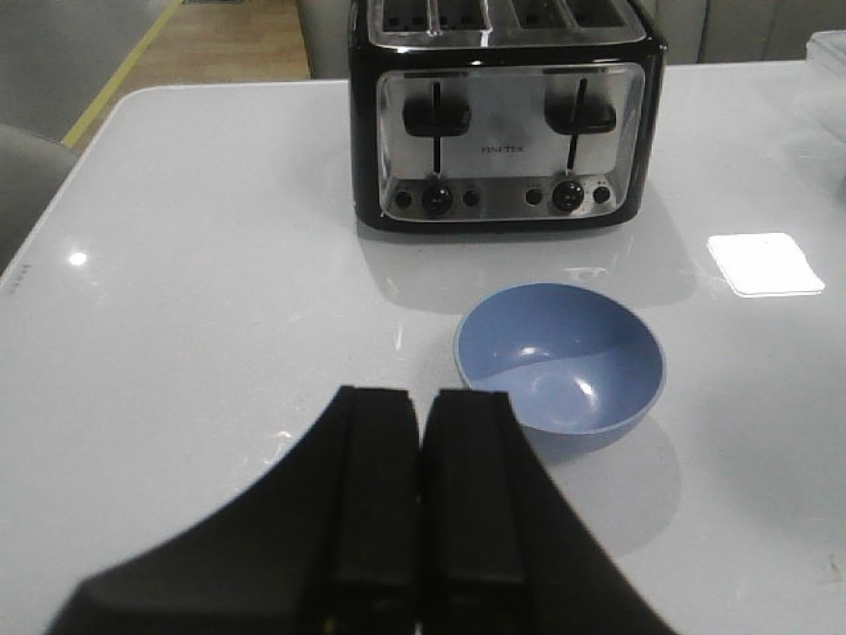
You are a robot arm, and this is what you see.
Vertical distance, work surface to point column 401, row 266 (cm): 0
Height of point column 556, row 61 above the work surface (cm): 17
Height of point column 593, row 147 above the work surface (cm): 9
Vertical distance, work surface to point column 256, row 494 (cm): 30
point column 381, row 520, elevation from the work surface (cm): 29
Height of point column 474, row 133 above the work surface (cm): 11
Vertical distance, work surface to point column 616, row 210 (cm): 3
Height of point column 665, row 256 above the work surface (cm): 0
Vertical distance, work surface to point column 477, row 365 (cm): 2
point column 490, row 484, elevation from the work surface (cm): 29
